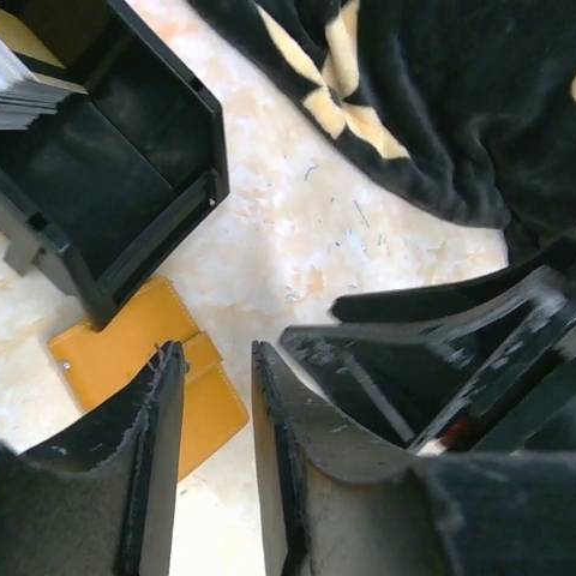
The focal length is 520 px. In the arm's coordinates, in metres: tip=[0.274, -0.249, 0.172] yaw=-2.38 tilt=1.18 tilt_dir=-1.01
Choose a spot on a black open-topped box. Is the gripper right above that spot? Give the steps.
Black open-topped box: at (96, 185)
Where the gripper would land: (91, 391)
Offset right in the picture ≈ -0.006 m
Offset up in the picture ≈ 0.123 m
Picture right, in the arm's axes = (cos(yaw), sin(yaw)) = (cos(-2.38), sin(-2.38)) = (-0.724, -0.690)
Picture up, in the arm's axes = (-sin(yaw), cos(yaw)) = (0.690, -0.724)
Move = offset right × picture right + offset up × picture up = -0.006 × (-0.724, -0.690) + 0.123 × (0.690, -0.724) = (0.089, -0.085) m
Target = tip + move = (0.274, -0.249) + (0.089, -0.085) = (0.363, -0.334) m
Length of the move = √(0.089² + (-0.085)²) = 0.123 m
Lined up (within 0.02 m)? 0.123 ≥ 0.02, so no
